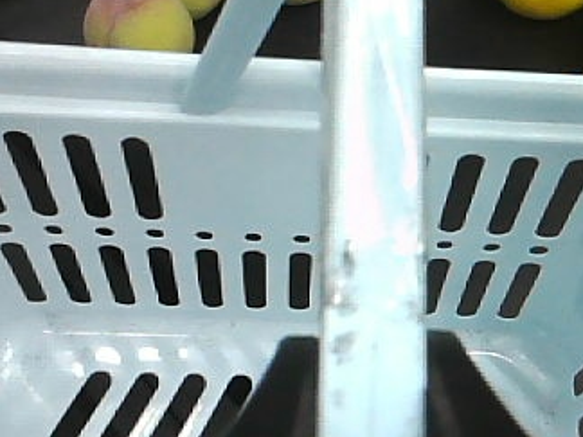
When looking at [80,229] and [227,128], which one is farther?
[80,229]

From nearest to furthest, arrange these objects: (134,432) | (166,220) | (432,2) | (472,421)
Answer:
1. (472,421)
2. (166,220)
3. (134,432)
4. (432,2)

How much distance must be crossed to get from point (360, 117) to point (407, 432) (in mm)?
45

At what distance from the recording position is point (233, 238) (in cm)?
30.8

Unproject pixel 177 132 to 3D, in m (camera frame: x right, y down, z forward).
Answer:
(-0.033, -0.025, 0.262)

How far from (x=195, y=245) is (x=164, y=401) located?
0.254ft

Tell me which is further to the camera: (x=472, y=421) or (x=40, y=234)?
(x=40, y=234)

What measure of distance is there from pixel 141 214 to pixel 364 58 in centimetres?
19.6

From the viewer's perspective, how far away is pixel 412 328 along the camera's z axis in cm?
11.1

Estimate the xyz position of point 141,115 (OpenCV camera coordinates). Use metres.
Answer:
(-0.043, -0.029, 0.258)

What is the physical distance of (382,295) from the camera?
0.11m

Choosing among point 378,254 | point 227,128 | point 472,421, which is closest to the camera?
point 472,421

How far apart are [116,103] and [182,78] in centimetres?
2.2

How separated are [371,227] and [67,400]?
0.27 m

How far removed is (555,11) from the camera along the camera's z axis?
70.4 cm

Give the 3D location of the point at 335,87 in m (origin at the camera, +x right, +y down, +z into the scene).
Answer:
(0.006, -0.019, 0.129)

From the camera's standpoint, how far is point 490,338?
0.36 metres

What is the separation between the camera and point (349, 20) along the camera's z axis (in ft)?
0.44

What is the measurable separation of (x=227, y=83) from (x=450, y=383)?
152 millimetres

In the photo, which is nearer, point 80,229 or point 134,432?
point 80,229

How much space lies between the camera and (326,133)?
0.13 m

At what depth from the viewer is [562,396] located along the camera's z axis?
1.111ft

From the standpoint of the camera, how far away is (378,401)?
107mm
